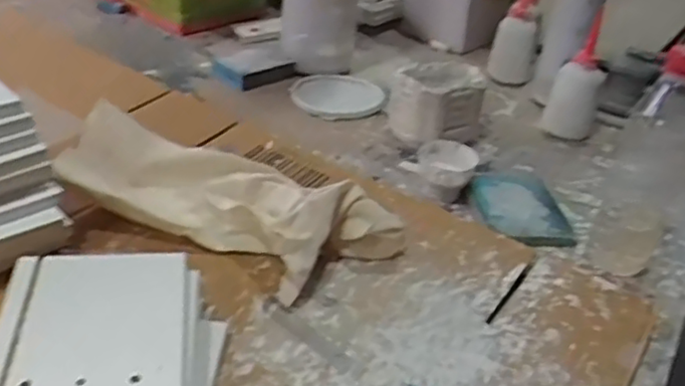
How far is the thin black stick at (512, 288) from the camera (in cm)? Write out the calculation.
Opposite edges: (535, 257), (487, 323)
Physical span ≈ 7.7 cm
Span in pixels = √((535 − 487)² + (323 − 257)²) = 82 px
Focal length ≈ 680 px
Distance from the camera = focal length × physical span / span in pixels = 680 × 7.7 / 82 = 63.9 cm
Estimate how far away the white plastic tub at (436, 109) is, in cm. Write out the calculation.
Opposite edges: (387, 106), (481, 106)
Physical span ≈ 11.9 cm
Span in pixels = 481 − 387 = 94 px
Distance from the camera = focal length × physical span / span in pixels = 680 × 11.9 / 94 = 86.1 cm
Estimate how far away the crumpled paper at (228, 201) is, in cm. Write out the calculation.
Opposite edges: (101, 99), (390, 257)
Physical span ≈ 31.0 cm
Span in pixels = √((390 − 101)² + (257 − 99)²) = 329 px
Distance from the camera = focal length × physical span / span in pixels = 680 × 31.0 / 329 = 64.1 cm
